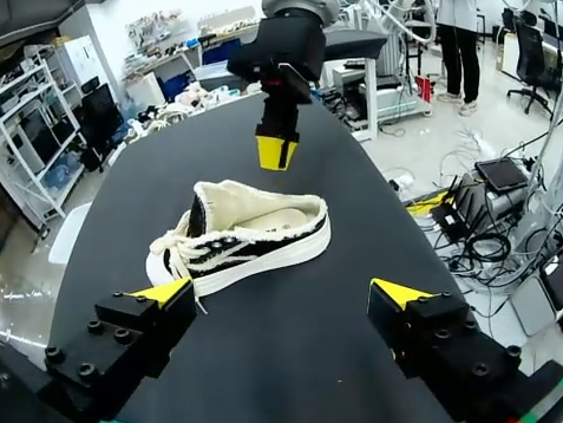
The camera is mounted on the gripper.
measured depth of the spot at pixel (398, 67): 159 cm
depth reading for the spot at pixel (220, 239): 25 cm
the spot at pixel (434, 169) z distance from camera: 137 cm
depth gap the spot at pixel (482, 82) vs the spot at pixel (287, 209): 167 cm
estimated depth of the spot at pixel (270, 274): 31 cm
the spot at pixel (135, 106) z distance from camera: 302 cm
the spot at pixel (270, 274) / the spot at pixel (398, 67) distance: 199 cm
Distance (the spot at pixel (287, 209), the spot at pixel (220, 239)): 12 cm
